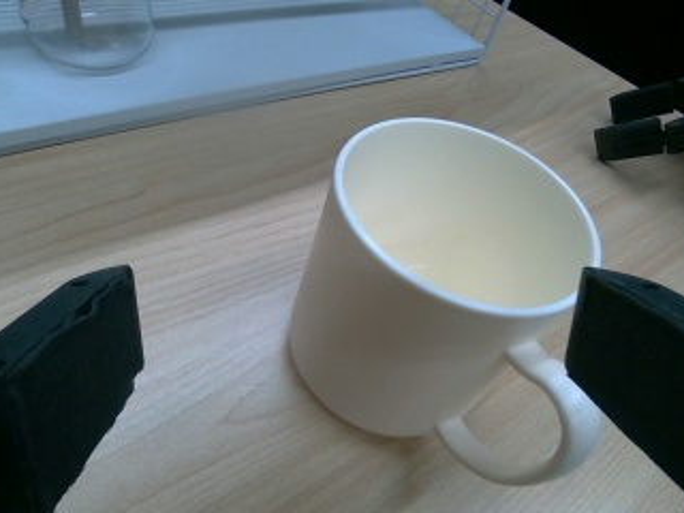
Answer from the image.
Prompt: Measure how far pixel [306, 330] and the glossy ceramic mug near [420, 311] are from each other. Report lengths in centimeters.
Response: 6.0 centimeters

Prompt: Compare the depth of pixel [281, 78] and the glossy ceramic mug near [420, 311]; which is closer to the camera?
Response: The glossy ceramic mug near [420, 311]

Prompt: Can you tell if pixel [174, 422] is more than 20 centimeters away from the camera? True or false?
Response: False

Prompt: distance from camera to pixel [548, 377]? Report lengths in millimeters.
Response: 122 millimeters

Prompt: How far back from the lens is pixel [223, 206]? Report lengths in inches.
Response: 9.5 inches

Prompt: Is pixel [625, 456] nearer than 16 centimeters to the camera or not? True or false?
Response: False

